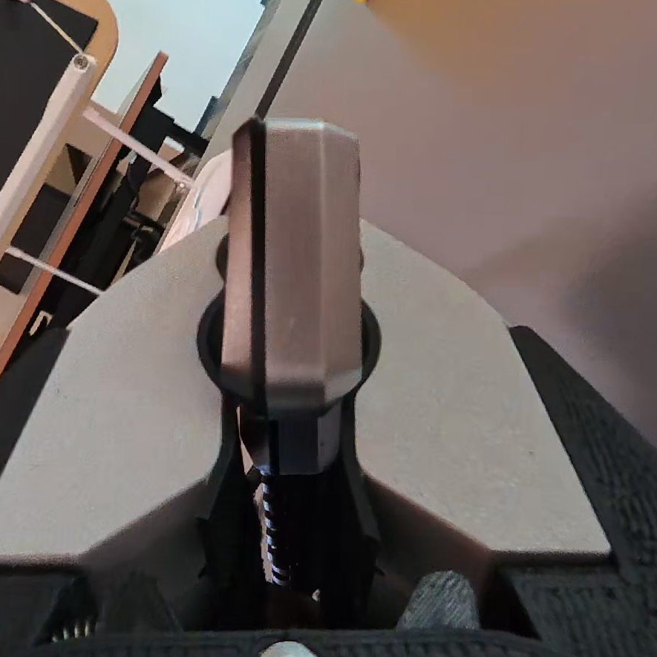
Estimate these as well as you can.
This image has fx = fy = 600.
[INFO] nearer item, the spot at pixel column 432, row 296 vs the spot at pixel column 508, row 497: the spot at pixel column 508, row 497
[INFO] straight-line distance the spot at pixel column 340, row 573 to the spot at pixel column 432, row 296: 5 centimetres
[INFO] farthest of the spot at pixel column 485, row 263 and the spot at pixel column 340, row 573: the spot at pixel column 485, row 263
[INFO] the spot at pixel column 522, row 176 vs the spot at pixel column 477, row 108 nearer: the spot at pixel column 522, row 176
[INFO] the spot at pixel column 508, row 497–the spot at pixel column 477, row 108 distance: 22 centimetres
